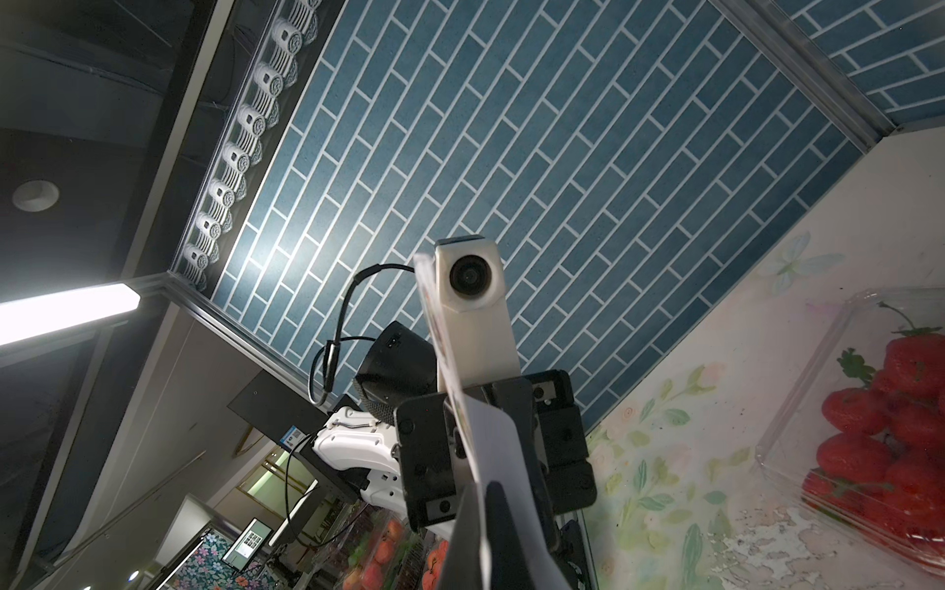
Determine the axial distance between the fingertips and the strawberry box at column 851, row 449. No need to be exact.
roughly 13 centimeters

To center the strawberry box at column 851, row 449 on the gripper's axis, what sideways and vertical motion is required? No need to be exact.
right 29 centimeters, down 12 centimeters

